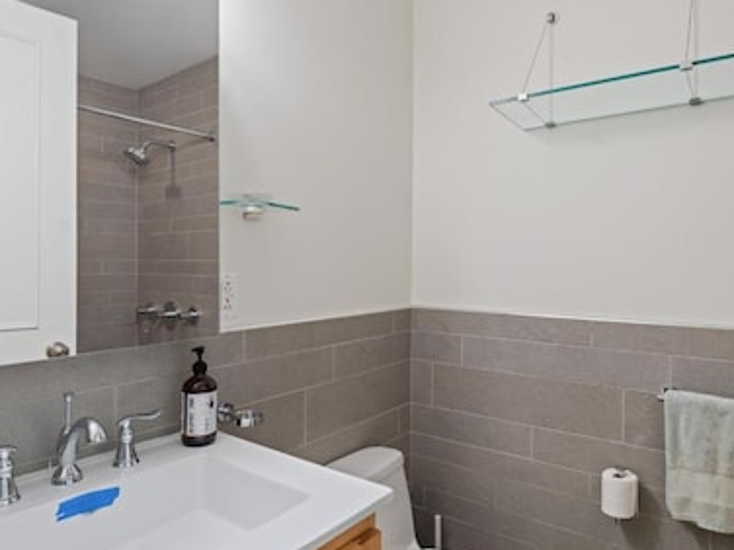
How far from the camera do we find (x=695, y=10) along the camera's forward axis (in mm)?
1425

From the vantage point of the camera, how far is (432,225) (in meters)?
1.99

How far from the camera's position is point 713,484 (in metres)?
1.32

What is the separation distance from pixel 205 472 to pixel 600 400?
3.85 feet

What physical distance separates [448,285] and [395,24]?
3.38 feet

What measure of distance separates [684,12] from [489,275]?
0.99 meters

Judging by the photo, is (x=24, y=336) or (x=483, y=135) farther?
(x=483, y=135)

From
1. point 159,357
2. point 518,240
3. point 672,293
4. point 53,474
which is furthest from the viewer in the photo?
point 518,240

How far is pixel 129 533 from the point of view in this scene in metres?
1.06

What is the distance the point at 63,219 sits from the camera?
43.0 inches

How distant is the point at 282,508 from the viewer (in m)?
1.05

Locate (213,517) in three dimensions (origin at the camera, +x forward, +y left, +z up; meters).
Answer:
(1.14, 0.33, -0.53)

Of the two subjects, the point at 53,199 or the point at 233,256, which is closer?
the point at 53,199

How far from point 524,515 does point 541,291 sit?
0.78 meters

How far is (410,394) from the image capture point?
2.03 m

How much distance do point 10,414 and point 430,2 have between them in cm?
190

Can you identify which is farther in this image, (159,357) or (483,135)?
(483,135)

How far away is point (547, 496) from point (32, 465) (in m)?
1.47

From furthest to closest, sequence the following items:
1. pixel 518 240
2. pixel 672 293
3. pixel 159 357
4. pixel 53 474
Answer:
pixel 518 240
pixel 672 293
pixel 159 357
pixel 53 474

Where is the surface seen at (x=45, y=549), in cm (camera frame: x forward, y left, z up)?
(95, 57, -49)

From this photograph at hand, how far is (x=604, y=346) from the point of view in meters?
1.58

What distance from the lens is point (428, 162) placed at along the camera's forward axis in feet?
6.56

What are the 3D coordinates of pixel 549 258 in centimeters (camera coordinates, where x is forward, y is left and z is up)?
(170, -63, 6)
